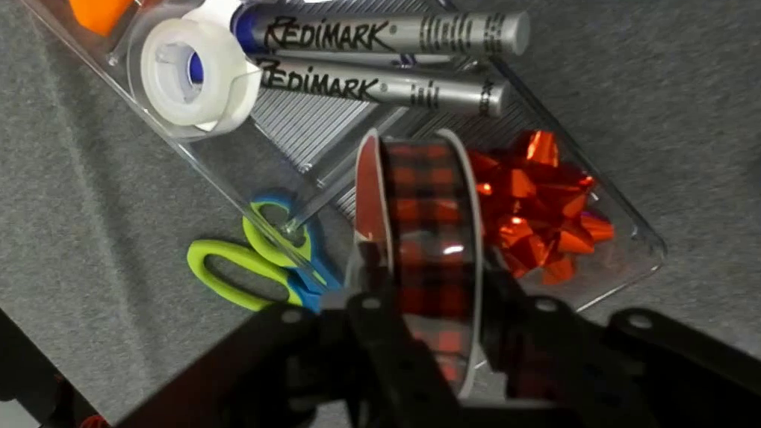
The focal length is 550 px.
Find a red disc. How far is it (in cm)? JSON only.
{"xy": [428, 190], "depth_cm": 16.6}
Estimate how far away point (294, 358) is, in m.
0.113
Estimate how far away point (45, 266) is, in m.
0.397
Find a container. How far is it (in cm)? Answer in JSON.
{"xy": [299, 134], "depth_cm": 29.5}
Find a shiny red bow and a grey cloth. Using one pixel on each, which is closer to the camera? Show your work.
Shiny red bow: at (544, 212), depth ≈ 21.1 cm
Grey cloth: at (41, 196), depth ≈ 36.8 cm
Depths: 21.1 < 36.8
Closer: shiny red bow
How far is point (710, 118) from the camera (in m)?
0.245
